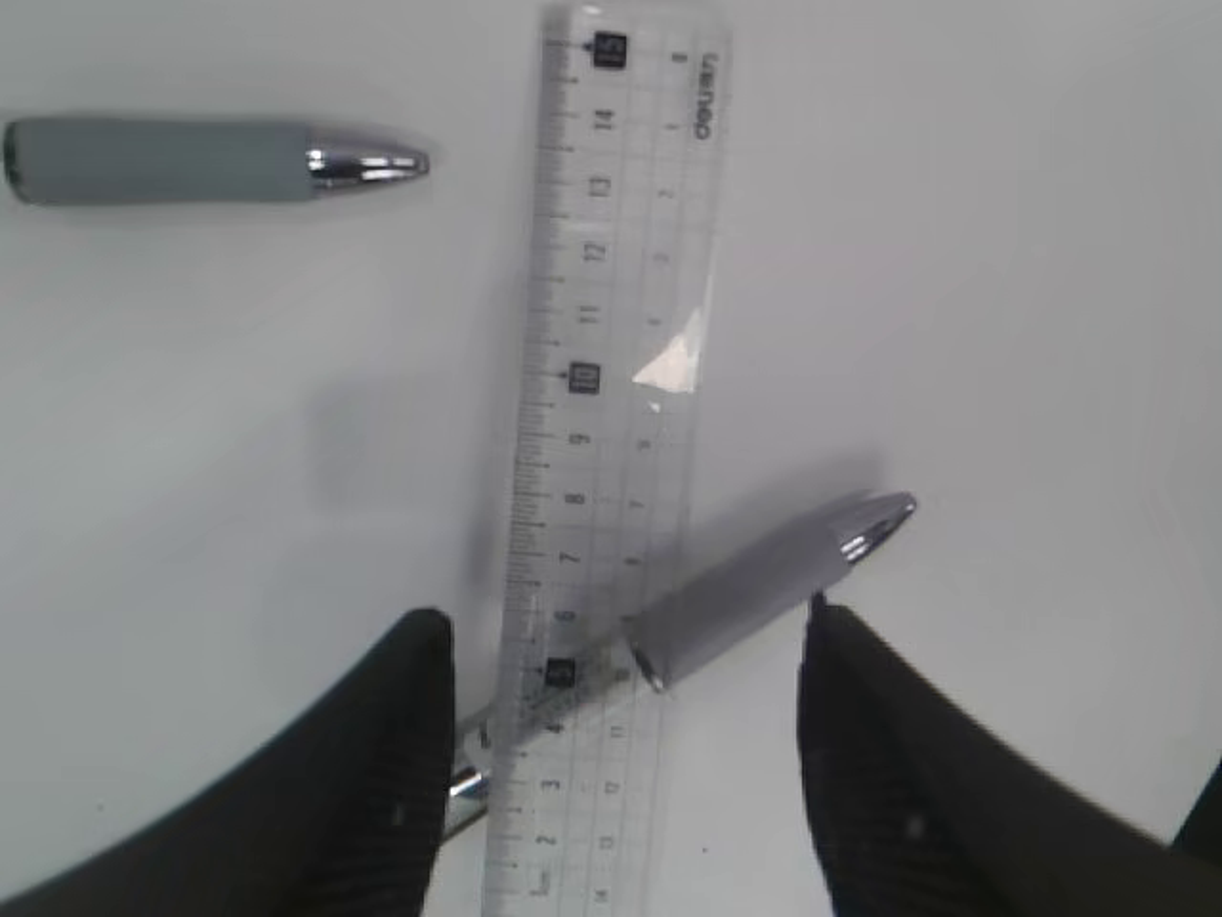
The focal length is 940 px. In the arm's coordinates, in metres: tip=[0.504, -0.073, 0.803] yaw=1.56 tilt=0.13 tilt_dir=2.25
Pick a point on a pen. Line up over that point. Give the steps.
Pen: at (62, 161)
Going straight down, the gripper lands at: (601, 538)
Error right in the picture ≈ -0.076 m
Error up in the picture ≈ 0.061 m
Picture right, in the arm's axes = (cos(yaw), sin(yaw)) = (cos(1.56), sin(1.56)) = (0.011, 1.000)
Picture up, in the arm's axes = (-sin(yaw), cos(yaw)) = (-1.000, 0.011)
Move = error right * picture right + error up * picture up = -0.076 * (0.011, 1.000) + 0.061 * (-1.000, 0.011) = (-0.062, -0.075) m
Goal = tip + move = (0.504, -0.073) + (-0.062, -0.075) = (0.442, -0.148) m
Distance to move = sqrt((-0.062)^2 + (-0.075)^2) = 0.097 m
Lined up before moving (within 0.02 m)? 0.097 >= 0.02, so no
